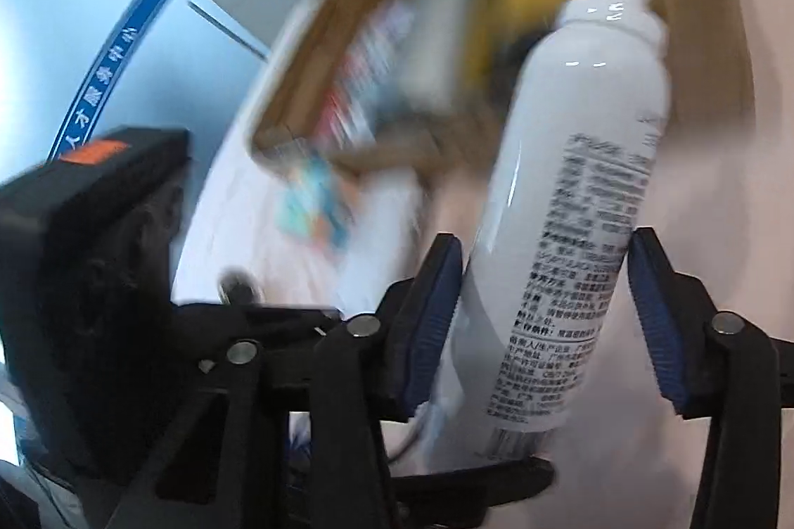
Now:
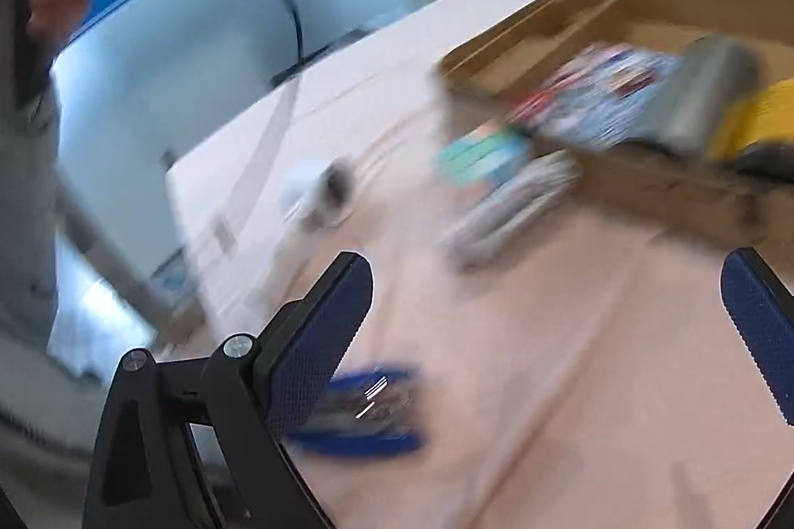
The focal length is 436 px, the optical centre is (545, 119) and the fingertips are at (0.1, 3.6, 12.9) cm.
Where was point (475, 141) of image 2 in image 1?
[296, 190]
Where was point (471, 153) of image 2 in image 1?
[299, 202]
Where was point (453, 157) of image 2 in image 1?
[292, 215]
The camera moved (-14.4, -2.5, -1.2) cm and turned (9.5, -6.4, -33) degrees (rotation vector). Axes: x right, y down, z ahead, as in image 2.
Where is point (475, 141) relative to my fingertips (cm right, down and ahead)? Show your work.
Same point in image 1: (296, 190)
Lens distortion: too large to triangulate
Estimated depth ≈ 36.9 cm
Right of the camera = (x − centre x) × depth ÷ focal length = (475 − 545) × 36.9 ÷ 436 = -5.9 cm
Down from the camera = (y − centre y) × depth ÷ focal length = (141 − 119) × 36.9 ÷ 436 = 1.9 cm
From the fingertips = (right, down, depth) − fingertips = (-5.9, 1.9, 36.9) − (0.1, 3.6, 12.9) = (-6.0, -1.7, 24.0) cm
If I closed now, would that point be between the fingertips? no
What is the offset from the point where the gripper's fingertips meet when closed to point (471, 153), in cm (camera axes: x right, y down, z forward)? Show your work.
Same point in image 1: (299, 202)
Lens distortion: too large to triangulate
Estimated depth ≈ 36.1 cm
Right of the camera = (x − centre x) × depth ÷ focal length = (471 − 545) × 36.1 ÷ 436 = -6.1 cm
Down from the camera = (y − centre y) × depth ÷ focal length = (153 − 119) × 36.1 ÷ 436 = 2.8 cm
From the fingertips = (right, down, depth) − fingertips = (-6.1, 2.8, 36.1) − (0.1, 3.6, 12.9) = (-6.2, -0.8, 23.2) cm
If I closed now, would that point be between the fingertips? no
